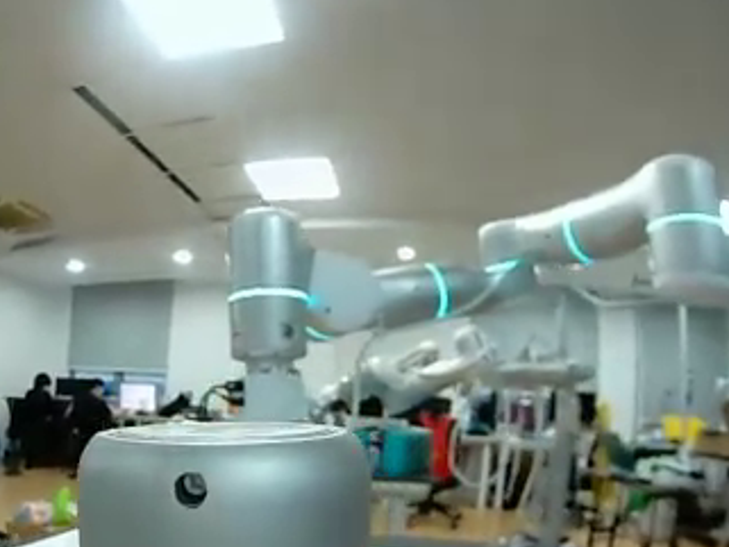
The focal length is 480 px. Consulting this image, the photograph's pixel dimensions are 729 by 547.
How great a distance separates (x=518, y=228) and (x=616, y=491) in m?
3.557

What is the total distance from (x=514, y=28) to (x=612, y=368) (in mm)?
3586

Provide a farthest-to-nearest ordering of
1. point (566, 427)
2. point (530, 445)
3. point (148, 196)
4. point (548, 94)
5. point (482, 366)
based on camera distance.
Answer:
point (530, 445), point (148, 196), point (548, 94), point (566, 427), point (482, 366)

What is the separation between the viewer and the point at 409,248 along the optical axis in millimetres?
4750

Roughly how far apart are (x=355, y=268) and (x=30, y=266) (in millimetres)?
5433

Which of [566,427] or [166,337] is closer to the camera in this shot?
[566,427]

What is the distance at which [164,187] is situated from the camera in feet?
11.577

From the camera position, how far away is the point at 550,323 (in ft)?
16.131

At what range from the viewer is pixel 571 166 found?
3160 mm

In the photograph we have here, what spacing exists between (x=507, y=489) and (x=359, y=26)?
175.73 inches

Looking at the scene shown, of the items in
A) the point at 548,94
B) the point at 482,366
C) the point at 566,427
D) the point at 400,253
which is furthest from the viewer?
the point at 400,253

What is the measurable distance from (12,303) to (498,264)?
18.844 ft

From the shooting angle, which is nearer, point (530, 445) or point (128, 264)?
point (530, 445)

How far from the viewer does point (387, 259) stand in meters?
5.058

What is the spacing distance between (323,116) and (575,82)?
1481mm

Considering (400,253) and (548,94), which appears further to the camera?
(400,253)

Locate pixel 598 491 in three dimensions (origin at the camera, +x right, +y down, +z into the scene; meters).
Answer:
(2.036, 1.595, 3.349)

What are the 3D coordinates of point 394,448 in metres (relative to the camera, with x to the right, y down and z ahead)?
(0.118, 0.595, 1.596)

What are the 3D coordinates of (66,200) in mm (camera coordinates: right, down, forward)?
(-2429, -732, 3492)

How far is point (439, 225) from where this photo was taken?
14.007ft

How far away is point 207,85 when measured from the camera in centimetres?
240.5

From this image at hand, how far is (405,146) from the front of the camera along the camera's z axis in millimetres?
3114

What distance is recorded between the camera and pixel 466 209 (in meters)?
3.993
